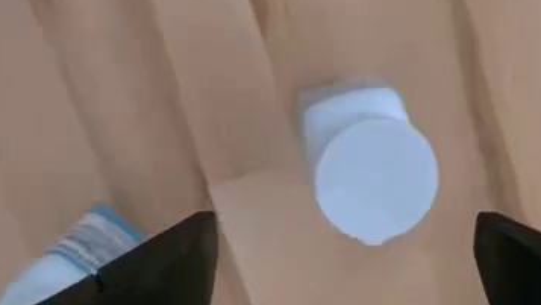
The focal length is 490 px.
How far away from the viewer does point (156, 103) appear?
0.752 feet

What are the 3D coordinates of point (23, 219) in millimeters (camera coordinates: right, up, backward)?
(-117, -32, -243)

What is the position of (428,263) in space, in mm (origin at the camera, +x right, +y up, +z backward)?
(80, -56, -246)

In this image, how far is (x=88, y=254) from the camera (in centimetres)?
19.5

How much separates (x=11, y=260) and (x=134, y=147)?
8.4cm

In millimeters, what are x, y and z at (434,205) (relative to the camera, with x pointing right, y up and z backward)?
(81, -26, -239)

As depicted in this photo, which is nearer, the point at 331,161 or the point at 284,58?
the point at 331,161

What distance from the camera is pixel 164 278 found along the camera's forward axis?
78 millimetres

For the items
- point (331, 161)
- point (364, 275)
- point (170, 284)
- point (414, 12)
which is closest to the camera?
point (170, 284)

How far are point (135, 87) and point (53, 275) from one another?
0.089 metres

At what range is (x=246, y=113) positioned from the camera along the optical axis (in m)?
0.230

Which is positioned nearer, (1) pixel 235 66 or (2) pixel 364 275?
(1) pixel 235 66

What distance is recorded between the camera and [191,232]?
9.4cm

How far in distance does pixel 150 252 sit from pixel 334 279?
0.179m

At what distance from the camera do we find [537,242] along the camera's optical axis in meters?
0.085

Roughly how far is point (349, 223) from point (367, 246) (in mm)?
99

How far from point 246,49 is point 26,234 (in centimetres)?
13.8

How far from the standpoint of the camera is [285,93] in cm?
22.7

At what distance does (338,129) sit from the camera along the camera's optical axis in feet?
0.500

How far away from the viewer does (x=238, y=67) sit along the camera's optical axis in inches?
8.86

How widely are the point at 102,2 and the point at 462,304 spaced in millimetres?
229

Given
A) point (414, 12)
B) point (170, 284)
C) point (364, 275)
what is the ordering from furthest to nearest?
1. point (364, 275)
2. point (414, 12)
3. point (170, 284)

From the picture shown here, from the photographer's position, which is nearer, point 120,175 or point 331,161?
point 331,161
